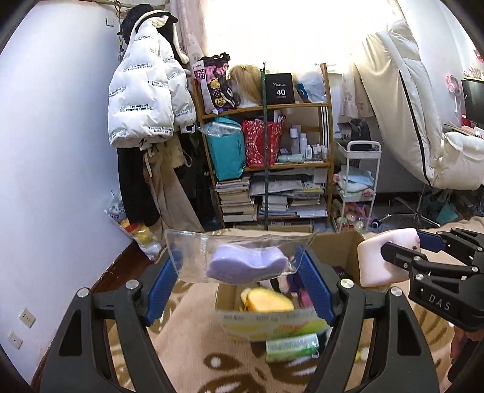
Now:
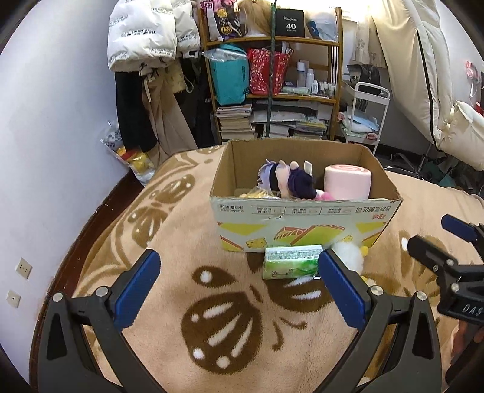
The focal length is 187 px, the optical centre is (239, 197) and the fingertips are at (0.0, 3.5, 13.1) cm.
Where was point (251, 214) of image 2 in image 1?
[251, 320]
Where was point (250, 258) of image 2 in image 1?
[254, 347]
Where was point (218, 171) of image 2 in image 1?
[220, 285]
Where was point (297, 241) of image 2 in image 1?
[293, 332]
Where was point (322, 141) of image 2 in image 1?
[316, 234]
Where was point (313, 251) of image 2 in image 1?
[308, 341]
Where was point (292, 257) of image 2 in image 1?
[290, 347]
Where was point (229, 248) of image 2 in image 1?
[235, 339]
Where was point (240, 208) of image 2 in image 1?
[241, 317]
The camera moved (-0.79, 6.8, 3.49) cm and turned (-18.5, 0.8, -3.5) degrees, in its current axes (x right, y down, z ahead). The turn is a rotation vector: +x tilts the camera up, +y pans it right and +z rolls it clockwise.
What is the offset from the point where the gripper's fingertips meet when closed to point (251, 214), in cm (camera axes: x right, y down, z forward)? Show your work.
In image 1: (251, 320)
Lens distortion: too large to triangulate
Depth by eye: about 20.4 cm
Right of the camera = (x - centre x) * depth / focal length = (251 - 239) * 20.4 / 187 = 1.3 cm
Down from the camera = (y - centre y) * depth / focal length = (214 - 197) * 20.4 / 187 = 1.9 cm
Offset = (right, down, depth) - fingertips = (1.3, 1.9, 20.4) - (0.0, 3.5, 13.1) = (1.3, -1.6, 7.3) cm
Is that point where the fingertips would close? no
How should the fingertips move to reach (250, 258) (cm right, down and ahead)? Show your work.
In image 1: (254, 347)
Lens distortion: too large to triangulate
Depth by eye: about 26.2 cm
Right of the camera: about 1.6 cm
Down from the camera: about 8.9 cm
Offset = (right, down, depth) - fingertips = (1.6, 8.9, 26.2) - (0.0, 3.5, 13.1) = (1.6, 5.4, 13.1) cm
Is that point where the fingertips would close? no
